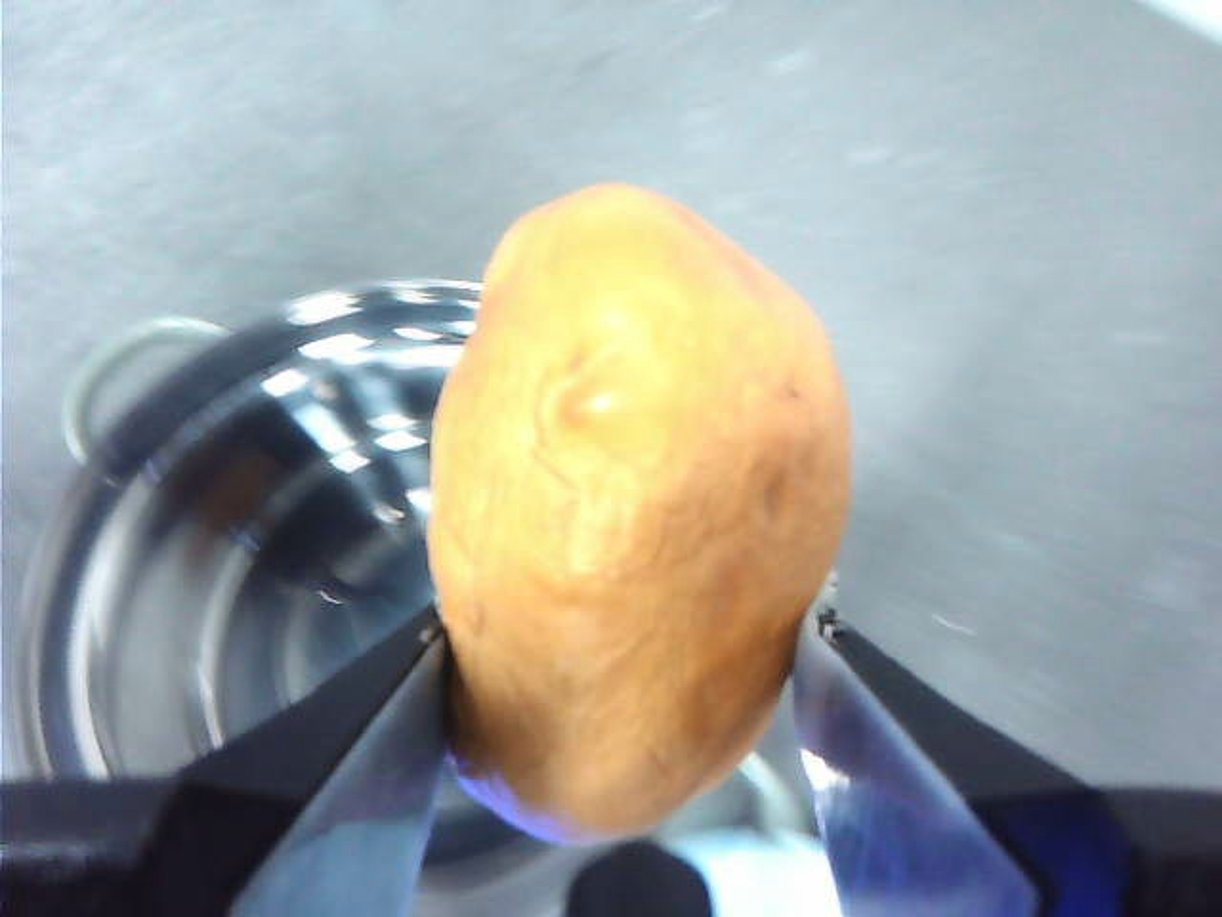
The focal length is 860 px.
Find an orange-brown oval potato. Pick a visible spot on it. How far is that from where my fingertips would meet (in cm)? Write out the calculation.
Where the fingertips would meet: at (625, 622), depth ≈ 13.4 cm
Orange-brown oval potato: at (642, 425), depth ≈ 9.5 cm
Ahead = object depth - fingertip depth = 9.5 - 13.4 = -3.9 cm
Right of the fingertips ≈ 0.2 cm
Down from the fingertips ≈ -2.9 cm
Straight-line distance = √(ahead² + right² + down²) = √((-3.9)² + 0.2² + (-2.9)²) = 4.9 cm
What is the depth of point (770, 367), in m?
0.105
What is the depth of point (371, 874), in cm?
10.5
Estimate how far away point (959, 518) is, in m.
0.423
